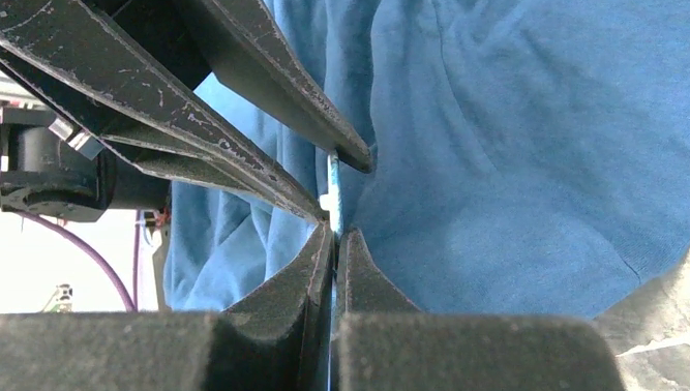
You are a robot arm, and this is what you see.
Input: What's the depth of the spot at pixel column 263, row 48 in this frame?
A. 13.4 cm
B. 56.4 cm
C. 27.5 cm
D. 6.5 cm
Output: A
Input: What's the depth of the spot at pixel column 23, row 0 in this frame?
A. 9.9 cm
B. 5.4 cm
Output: A
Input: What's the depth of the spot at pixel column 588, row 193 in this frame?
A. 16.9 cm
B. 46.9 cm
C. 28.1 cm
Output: A
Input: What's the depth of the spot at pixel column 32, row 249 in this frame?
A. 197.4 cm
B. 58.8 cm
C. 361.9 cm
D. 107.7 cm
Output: D
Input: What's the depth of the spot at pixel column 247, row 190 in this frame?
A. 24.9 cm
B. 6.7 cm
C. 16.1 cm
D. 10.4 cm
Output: C
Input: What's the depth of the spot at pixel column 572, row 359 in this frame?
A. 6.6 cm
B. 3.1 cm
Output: B
